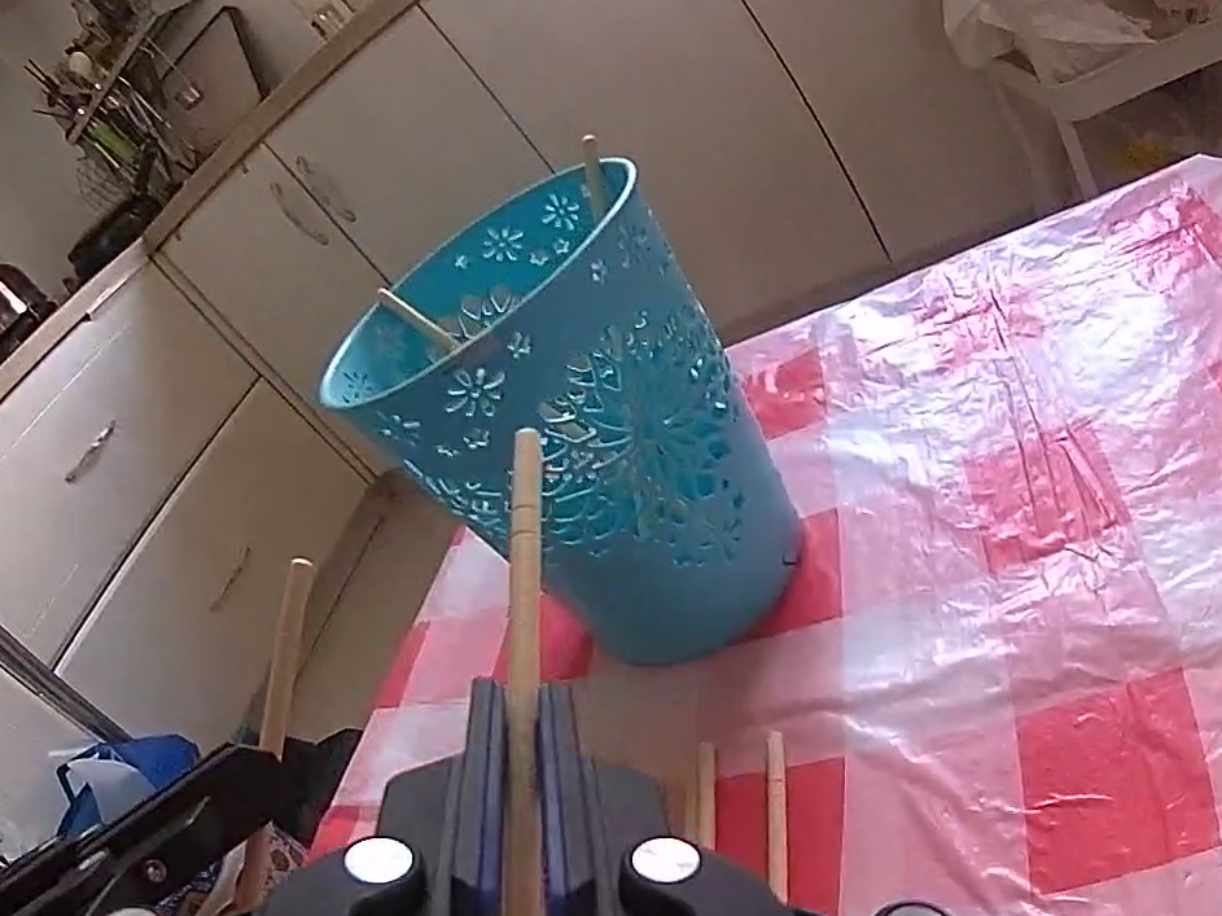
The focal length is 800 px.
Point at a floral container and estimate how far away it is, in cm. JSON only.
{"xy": [578, 324], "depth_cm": 21.3}
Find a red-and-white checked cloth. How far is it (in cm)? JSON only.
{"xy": [1153, 652], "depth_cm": 17.1}
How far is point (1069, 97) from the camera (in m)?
0.552
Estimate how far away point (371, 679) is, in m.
1.282
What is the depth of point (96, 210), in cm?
176.7
